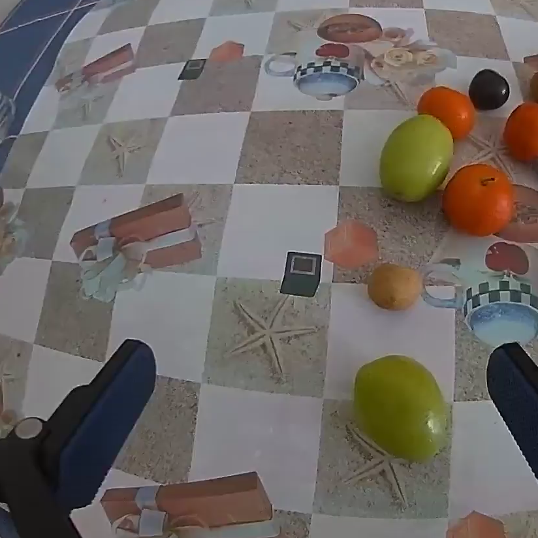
With the gripper opened to 1.7 cm, will the green apple seen at (417, 150) fit between the fingers? No.
depth of the green apple seen at (417, 150) About 20.6 cm.
